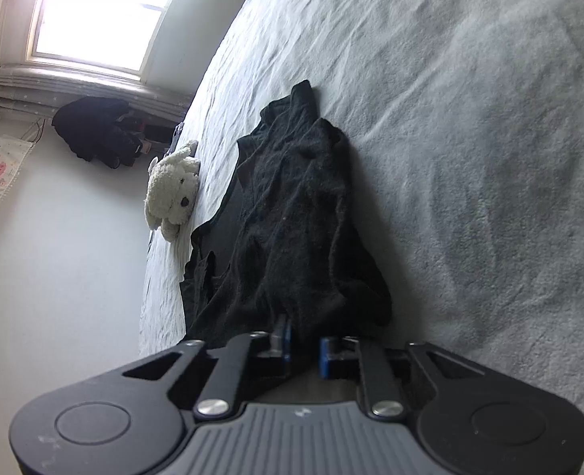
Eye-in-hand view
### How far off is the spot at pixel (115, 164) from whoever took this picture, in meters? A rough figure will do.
approximately 2.22m

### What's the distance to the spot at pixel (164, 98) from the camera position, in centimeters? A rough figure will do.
approximately 223cm

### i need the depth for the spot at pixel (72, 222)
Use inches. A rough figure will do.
approximately 73in

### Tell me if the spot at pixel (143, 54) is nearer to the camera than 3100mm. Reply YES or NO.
YES

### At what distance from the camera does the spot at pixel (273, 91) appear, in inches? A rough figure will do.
approximately 13in

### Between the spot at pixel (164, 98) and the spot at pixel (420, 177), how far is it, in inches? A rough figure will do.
approximately 106in

